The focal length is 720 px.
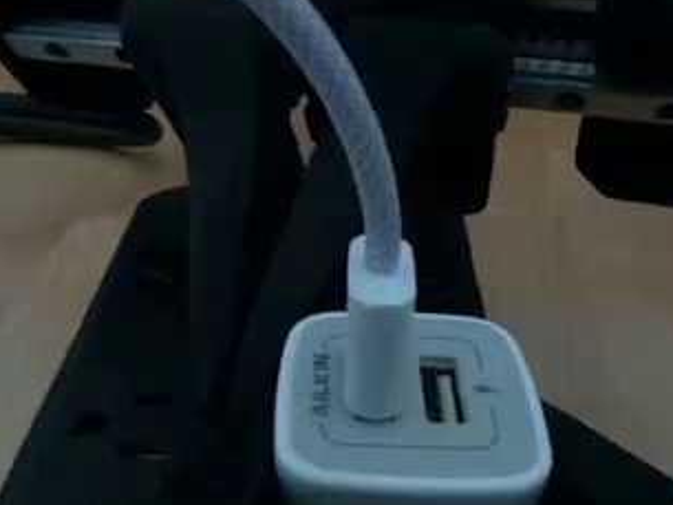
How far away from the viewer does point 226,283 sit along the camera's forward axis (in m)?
0.119

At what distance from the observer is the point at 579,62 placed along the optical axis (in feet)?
0.476

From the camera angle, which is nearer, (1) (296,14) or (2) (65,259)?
(1) (296,14)

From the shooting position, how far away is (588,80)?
5.66 inches

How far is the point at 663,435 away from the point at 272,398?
148 mm

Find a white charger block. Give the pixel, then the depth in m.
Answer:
[411,477], 0.078 m

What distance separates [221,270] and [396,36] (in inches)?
1.96

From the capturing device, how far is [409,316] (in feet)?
0.268

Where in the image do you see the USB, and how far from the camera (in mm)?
(376, 351), 81 mm

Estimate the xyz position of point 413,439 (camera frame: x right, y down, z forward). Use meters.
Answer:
(0.009, 0.022, 0.083)

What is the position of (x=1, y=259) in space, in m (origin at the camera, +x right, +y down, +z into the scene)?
(-0.132, 0.003, 0.277)

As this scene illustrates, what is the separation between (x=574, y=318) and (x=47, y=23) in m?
0.190

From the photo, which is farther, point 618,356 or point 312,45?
point 618,356

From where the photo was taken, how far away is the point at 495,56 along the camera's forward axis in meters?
0.129

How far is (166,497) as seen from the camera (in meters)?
0.070

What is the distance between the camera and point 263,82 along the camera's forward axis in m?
0.127

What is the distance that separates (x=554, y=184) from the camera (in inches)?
13.71

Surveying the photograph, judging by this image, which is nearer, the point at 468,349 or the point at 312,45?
the point at 312,45

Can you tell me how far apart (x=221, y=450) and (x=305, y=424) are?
10 millimetres
